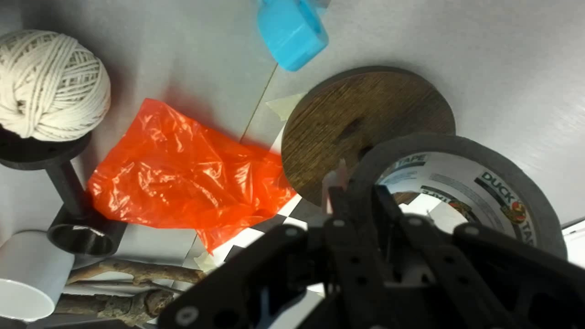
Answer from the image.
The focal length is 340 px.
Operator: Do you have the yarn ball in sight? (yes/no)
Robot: Yes.
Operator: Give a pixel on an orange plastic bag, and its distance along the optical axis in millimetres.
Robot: column 192, row 173, 332 mm
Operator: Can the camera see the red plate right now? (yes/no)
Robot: No.
